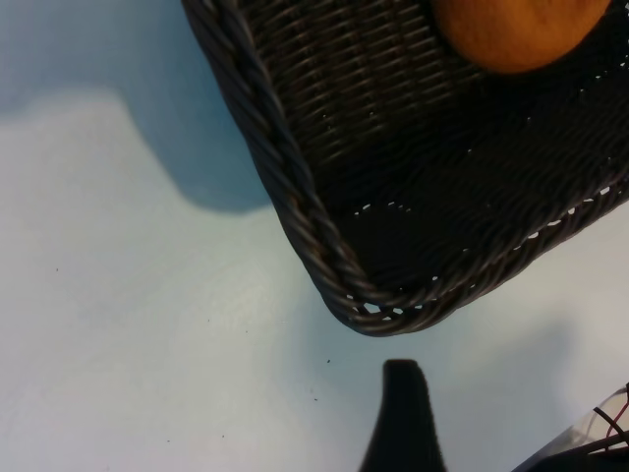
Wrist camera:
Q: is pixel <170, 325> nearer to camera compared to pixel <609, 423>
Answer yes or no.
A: yes
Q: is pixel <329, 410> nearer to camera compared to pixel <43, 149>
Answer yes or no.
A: no
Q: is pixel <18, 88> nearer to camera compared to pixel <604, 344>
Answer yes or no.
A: yes
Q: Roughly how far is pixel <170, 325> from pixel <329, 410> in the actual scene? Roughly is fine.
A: Best guess: 10 cm.
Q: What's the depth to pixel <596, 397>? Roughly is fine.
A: Looks like 36 cm.
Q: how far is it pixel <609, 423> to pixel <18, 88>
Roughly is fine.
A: About 42 cm apart.
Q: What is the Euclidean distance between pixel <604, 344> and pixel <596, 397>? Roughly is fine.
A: About 4 cm apart.
